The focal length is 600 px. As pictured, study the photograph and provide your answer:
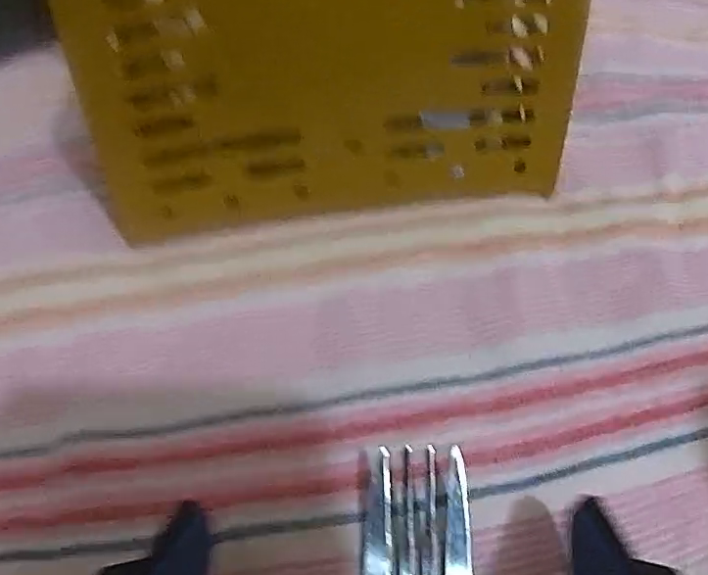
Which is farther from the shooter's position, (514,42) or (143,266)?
(143,266)

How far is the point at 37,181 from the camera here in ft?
0.73

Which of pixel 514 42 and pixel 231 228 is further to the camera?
pixel 231 228

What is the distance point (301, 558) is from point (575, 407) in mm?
77

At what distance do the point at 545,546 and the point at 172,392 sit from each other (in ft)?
0.33

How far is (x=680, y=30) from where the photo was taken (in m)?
0.30

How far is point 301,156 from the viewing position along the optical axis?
18.2cm

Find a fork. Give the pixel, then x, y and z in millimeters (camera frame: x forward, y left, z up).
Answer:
[414,554], at (120, -13, -57)

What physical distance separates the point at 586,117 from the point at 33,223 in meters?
0.22

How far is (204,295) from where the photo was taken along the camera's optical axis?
177 millimetres

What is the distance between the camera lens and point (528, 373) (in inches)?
5.93

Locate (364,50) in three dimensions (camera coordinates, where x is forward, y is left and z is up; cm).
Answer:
(16.0, -0.2, 6.6)

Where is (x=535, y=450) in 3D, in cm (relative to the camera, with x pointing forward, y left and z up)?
(13.6, -4.3, -3.8)

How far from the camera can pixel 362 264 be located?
0.595 feet

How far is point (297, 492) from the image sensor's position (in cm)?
13.2

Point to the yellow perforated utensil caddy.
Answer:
[316, 24]

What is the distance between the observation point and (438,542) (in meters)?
0.12

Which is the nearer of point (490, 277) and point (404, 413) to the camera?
point (404, 413)

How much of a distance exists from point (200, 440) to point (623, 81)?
0.24 m
